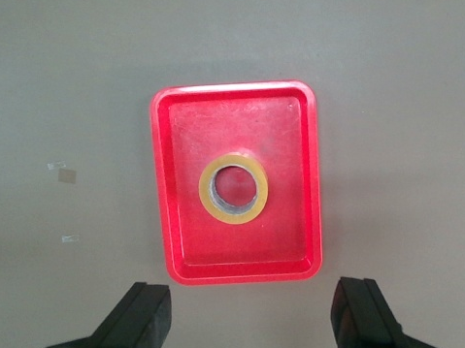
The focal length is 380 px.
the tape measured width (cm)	11.1
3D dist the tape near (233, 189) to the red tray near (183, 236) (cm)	12.1
